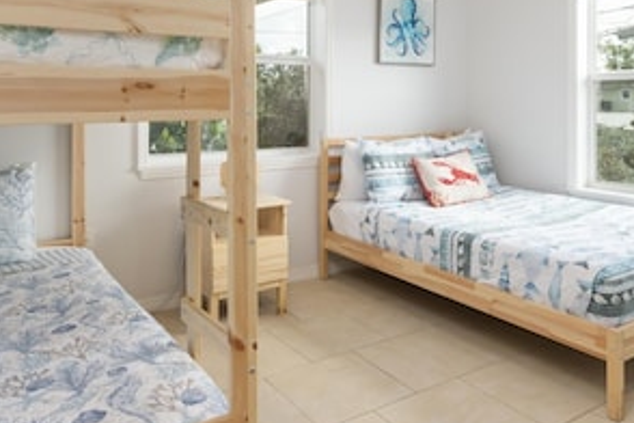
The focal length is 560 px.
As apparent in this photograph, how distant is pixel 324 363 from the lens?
262cm

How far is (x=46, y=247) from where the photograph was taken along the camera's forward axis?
8.87 feet

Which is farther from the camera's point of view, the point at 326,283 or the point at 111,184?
the point at 326,283

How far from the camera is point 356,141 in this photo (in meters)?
3.56

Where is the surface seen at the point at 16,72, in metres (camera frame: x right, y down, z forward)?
(-0.57, -0.27, 1.04)

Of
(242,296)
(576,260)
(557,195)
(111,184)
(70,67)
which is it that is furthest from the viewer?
(557,195)

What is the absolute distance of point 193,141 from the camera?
231cm

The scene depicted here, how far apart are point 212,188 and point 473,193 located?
5.24ft

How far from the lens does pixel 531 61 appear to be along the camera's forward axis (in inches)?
145

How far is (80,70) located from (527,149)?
132 inches

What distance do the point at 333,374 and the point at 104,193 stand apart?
1.47 metres

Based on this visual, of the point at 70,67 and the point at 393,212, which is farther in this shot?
the point at 393,212

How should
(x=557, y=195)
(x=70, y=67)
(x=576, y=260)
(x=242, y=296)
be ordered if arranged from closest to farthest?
(x=70, y=67), (x=242, y=296), (x=576, y=260), (x=557, y=195)

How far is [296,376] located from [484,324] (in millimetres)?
1093

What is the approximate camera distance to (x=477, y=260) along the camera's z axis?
8.61 feet

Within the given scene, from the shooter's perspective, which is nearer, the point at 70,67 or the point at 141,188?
the point at 70,67

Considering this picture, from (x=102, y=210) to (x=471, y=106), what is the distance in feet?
8.98

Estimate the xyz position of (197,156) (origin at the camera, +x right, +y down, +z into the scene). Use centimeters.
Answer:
(-49, -24, 228)

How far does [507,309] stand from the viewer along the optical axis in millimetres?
2513

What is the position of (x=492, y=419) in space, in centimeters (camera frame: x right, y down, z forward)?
(65, 74, 218)

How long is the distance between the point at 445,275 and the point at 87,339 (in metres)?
1.72

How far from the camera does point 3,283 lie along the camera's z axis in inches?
84.4

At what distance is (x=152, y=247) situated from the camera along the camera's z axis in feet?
10.2
